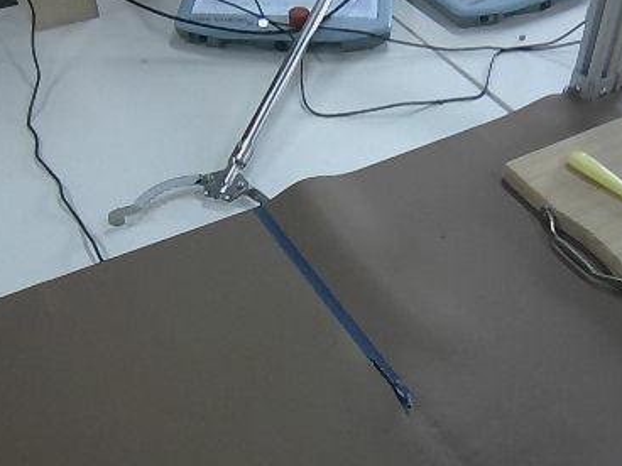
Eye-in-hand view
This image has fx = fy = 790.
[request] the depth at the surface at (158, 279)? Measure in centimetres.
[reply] Approximately 63.6 centimetres.
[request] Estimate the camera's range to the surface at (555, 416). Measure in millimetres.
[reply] 527 millimetres from the camera.
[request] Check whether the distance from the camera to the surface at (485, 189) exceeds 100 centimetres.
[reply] No.
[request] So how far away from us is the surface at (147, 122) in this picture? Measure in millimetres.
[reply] Its depth is about 991 millimetres.
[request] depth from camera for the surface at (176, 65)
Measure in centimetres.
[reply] I'd say 108.7 centimetres.
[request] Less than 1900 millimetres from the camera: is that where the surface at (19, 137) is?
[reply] Yes.
